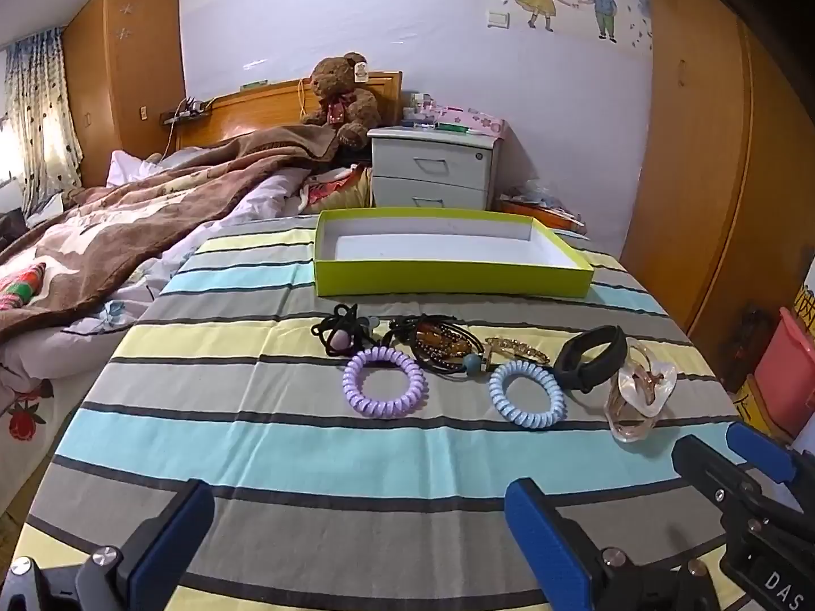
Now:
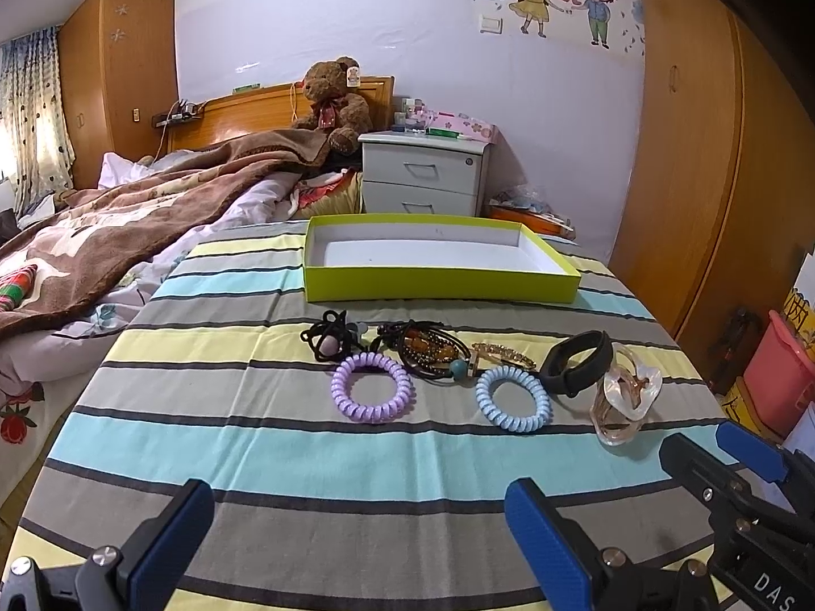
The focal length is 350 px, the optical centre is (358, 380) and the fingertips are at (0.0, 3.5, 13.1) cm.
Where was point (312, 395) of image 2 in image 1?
[323, 389]
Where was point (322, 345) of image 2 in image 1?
[333, 340]
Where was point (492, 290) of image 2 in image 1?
[504, 284]
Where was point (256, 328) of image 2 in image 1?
[266, 322]
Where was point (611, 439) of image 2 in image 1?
[625, 436]
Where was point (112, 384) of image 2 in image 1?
[120, 380]
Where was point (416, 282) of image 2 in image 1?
[429, 276]
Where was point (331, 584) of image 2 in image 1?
[342, 582]
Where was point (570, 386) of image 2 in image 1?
[585, 382]
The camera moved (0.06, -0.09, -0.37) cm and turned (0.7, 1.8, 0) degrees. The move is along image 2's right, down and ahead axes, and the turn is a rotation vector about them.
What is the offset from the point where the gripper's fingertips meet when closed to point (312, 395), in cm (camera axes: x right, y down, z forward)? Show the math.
Same point in image 1: (323, 389)
Lens distortion: small
With the camera's turn undone = (323, 389) rotated by (-0.7, -1.8, 0) degrees = (312, 393)
Shift in y = 393 - 395 = -2 px, too small to triangulate
Depth ≈ 22.6 cm
Right of the camera = (x - centre x) × depth / focal length = (312 - 358) × 22.6 / 350 = -3.0 cm
Down from the camera = (y - centre y) × depth / focal length = (395 - 380) × 22.6 / 350 = 1.0 cm
From the fingertips = (right, down, depth) - fingertips = (-3.0, 1.0, 22.6) - (0.0, 3.5, 13.1) = (-3.0, -2.5, 9.5) cm
If I closed now, would that point be between the fingertips? no
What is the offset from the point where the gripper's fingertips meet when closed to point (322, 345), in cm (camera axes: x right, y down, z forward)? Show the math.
Same point in image 1: (333, 340)
Lens distortion: small
With the camera's turn undone = (333, 340) rotated by (-0.7, -1.8, 0) degrees = (322, 344)
Shift in y = 344 - 345 = -1 px, too small to triangulate
Depth ≈ 24.5 cm
Right of the camera = (x - centre x) × depth / focal length = (322 - 358) × 24.5 / 350 = -2.5 cm
Down from the camera = (y - centre y) × depth / focal length = (345 - 380) × 24.5 / 350 = -2.5 cm
From the fingertips = (right, down, depth) - fingertips = (-2.5, -2.5, 24.5) - (0.0, 3.5, 13.1) = (-2.5, -6.0, 11.4) cm
If I closed now, would that point be between the fingertips? no
